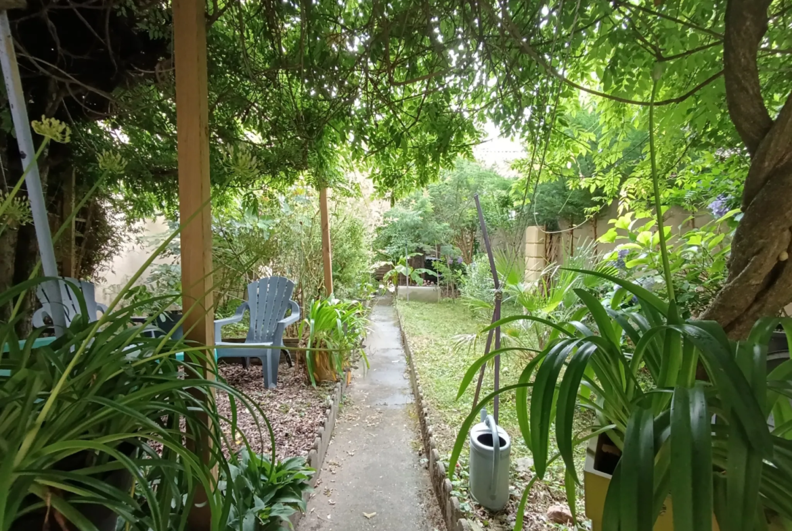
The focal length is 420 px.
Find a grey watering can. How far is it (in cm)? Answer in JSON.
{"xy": [489, 463], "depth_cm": 178.9}
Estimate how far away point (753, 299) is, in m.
1.08
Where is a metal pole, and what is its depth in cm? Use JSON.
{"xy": [497, 303], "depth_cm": 182.3}
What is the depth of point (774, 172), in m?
1.05
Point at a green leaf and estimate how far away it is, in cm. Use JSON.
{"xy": [545, 400], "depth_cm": 91.6}
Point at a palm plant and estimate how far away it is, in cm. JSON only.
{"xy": [541, 293], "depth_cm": 283.3}
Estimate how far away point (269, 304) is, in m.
3.52
